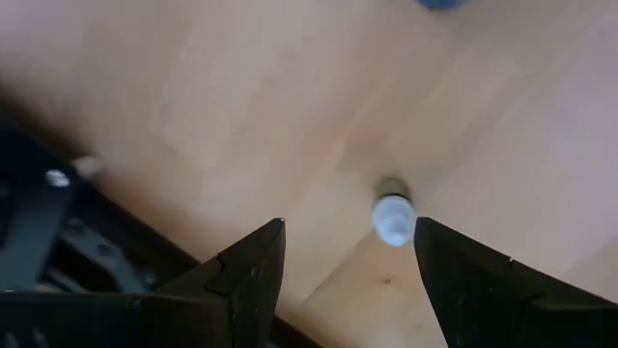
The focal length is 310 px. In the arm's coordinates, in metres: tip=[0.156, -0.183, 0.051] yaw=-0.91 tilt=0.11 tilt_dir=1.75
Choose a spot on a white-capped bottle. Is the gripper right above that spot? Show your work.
White-capped bottle: at (393, 215)
Where the gripper would land: (342, 176)
Offset right in the image: about 0.022 m
Offset up in the image: about -0.004 m
Image right, in the arm's axes = (cos(yaw), sin(yaw)) = (cos(-0.91), sin(-0.91)) = (0.614, -0.790)
Image up, in the arm's axes = (-sin(yaw), cos(yaw)) = (0.790, 0.614)
Move = offset right * image right + offset up * image up = 0.022 * (0.614, -0.790) + (-0.004) * (0.790, 0.614) = (0.010, -0.020) m
Target = tip + move = (0.156, -0.183) + (0.010, -0.020) = (0.166, -0.203) m
Length of the move = sqrt(0.010^2 + (-0.020)^2) = 0.022 m
Lined up (within 0.02 m)? 0.022 >= 0.02, so no
